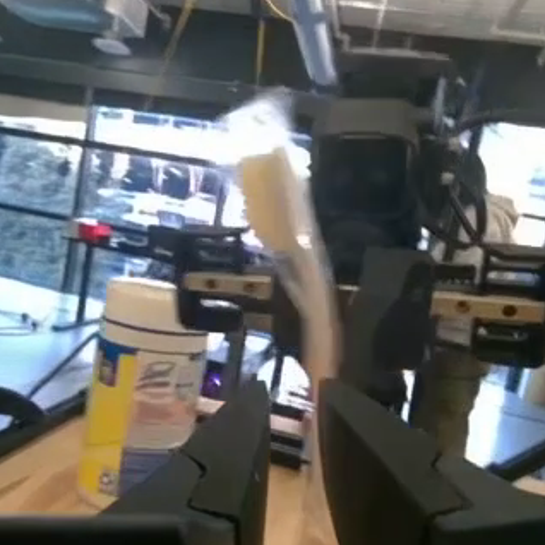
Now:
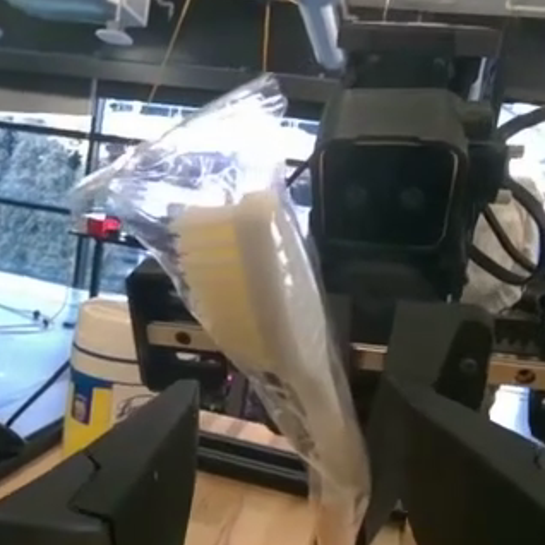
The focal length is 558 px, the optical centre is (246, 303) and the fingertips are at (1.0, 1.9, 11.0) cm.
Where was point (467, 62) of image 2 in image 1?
[428, 82]
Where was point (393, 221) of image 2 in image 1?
[366, 195]
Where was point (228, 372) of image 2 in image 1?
[244, 316]
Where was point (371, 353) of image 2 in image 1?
[347, 291]
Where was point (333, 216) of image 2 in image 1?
[323, 193]
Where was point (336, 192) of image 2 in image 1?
[326, 174]
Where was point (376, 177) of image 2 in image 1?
[354, 163]
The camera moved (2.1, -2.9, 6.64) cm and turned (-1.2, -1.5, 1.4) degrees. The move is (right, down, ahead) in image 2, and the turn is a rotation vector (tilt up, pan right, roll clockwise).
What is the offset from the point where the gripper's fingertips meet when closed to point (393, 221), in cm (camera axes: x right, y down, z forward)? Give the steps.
In image 1: (366, 195)
Lens distortion: small
Corrected for the turn = (366, 195) rotated by (1.2, 1.5, -1.4) degrees = (379, 179)
Shift in y = 179 - 221 = -42 px
Pixels from centre = 179 - 303 = -124 px
Depth = (focal length × move down - pixels from centre × move ahead) / shift = (558 × (-2.9) - (-124) × 6.64) / (-42) = (-1618.2 - (-823.36)) / (-42) = -794.84 / (-42) = 18.9 cm
Right of the camera = (x - centre x) × depth / focal length = (393 - 246) × 18.9 / 558 = 5.0 cm
Down from the camera = (y - centre y) × depth / focal length = (221 - 303) × 18.9 / 558 = -2.8 cm
Offset = (right, down, depth) - fingertips = (5.0, -2.8, 18.9) - (1.0, 1.9, 11.0) = (4.0, -4.7, 7.9) cm
Would the fingertips close on that exact spot? no
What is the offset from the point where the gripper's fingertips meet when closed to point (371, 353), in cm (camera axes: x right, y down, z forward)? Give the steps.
In image 1: (347, 291)
Lens distortion: small
Corrected for the turn = (347, 291) rotated by (1.2, 1.5, -1.4) degrees = (362, 277)
Shift in y = 277 - 353 = -76 px
Pixels from centre = 277 - 303 = -26 px
Depth = (focal length × move down - pixels from centre × move ahead) / shift = (558 × (-2.9) - (-26) × 6.64) / (-76) = (-1618.2 - (-172.64)) / (-76) = -1445.56 / (-76) = 19.0 cm
Right of the camera = (x - centre x) × depth / focal length = (371 - 246) × 19.0 / 558 = 4.3 cm
Down from the camera = (y - centre y) × depth / focal length = (353 - 303) × 19.0 / 558 = 1.7 cm
Offset = (right, down, depth) - fingertips = (4.3, 1.7, 19.0) - (1.0, 1.9, 11.0) = (3.3, -0.2, 8.0) cm
Would the fingertips close on that exact spot? no
